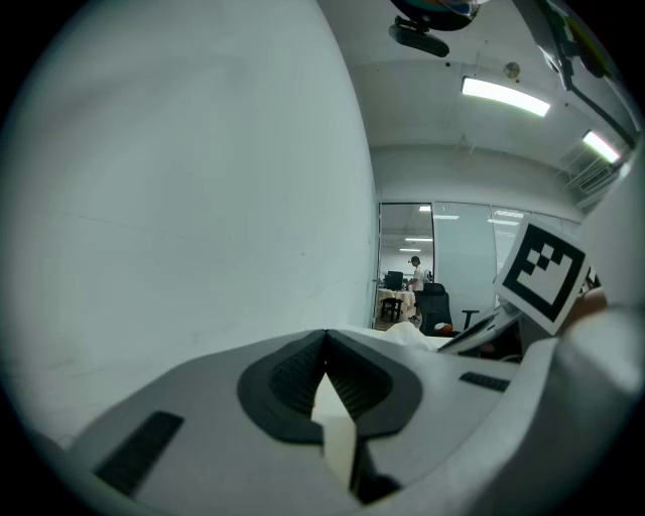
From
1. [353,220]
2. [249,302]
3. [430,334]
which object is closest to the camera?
[249,302]

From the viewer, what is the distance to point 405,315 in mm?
3262

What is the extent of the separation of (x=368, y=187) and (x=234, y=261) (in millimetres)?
1490

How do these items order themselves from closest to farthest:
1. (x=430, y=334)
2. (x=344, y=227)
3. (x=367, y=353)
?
1. (x=367, y=353)
2. (x=344, y=227)
3. (x=430, y=334)

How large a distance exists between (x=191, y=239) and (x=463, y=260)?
2.833m

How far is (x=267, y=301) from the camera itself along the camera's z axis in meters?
0.238

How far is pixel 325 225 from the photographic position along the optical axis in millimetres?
447

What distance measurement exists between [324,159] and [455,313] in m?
2.731

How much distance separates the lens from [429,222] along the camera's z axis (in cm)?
217.2

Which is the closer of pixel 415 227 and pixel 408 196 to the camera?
pixel 408 196

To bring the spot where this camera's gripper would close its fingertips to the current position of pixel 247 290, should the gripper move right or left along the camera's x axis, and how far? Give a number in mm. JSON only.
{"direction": "left", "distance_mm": 115}

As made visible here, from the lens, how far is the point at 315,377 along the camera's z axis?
91 mm

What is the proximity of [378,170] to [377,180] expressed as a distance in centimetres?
18.5

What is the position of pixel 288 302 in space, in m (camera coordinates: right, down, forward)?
(-0.069, 0.091, 0.294)

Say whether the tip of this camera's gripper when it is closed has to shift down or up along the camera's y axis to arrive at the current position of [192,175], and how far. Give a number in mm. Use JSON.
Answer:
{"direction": "up", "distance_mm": 140}

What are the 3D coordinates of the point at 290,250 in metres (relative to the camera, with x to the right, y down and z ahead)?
(-0.063, -0.014, 0.295)

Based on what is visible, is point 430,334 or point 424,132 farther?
point 424,132

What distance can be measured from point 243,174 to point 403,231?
9.352ft

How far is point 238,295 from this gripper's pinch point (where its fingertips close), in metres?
0.143

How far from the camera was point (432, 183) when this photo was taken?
1919mm

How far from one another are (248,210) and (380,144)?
9.246ft

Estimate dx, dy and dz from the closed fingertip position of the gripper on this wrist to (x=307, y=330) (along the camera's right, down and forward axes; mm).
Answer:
(-47, 135, 261)

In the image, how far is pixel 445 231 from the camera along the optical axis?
1922 mm

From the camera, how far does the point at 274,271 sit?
0.834ft

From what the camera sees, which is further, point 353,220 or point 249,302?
point 353,220

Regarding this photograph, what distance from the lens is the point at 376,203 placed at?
2.181m

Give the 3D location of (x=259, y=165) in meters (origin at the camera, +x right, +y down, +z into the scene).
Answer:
(-0.098, -0.142, 0.204)
